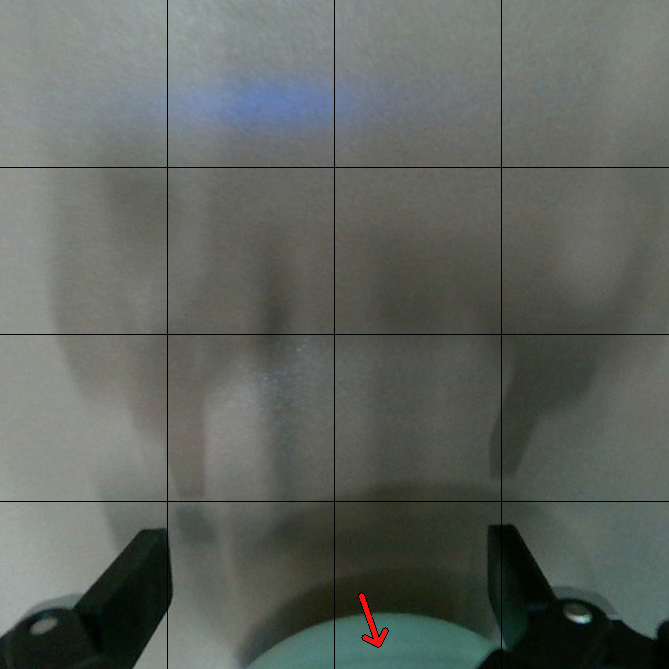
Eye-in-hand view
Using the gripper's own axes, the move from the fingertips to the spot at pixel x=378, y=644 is 1 cm right, 3 cm down and 0 cm back.
